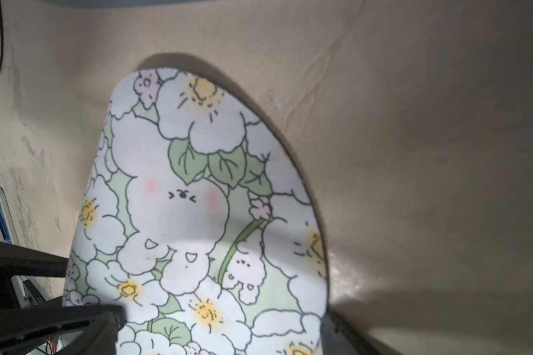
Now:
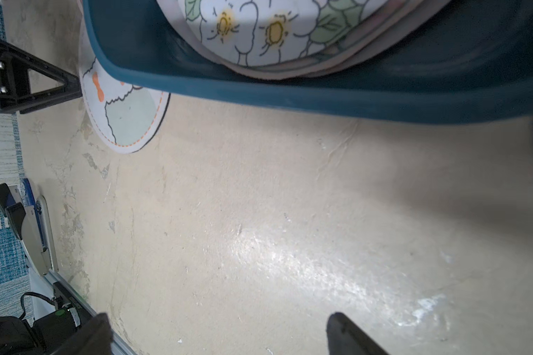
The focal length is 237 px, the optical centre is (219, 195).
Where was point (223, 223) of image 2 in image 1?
hidden
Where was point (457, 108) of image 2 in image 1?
moved
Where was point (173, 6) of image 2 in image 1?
out of view
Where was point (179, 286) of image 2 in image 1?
hidden
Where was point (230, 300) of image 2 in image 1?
hidden
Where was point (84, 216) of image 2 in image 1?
[34, 211]
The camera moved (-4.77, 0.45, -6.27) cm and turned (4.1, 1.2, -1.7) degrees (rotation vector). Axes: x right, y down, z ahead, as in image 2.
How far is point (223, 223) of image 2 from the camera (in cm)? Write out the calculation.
In image 1: hidden, so can't triangulate
Depth ≈ 21.7 cm
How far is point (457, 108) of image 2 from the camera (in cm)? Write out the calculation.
In image 1: it moved, so can't triangulate
Depth ≈ 6.4 cm
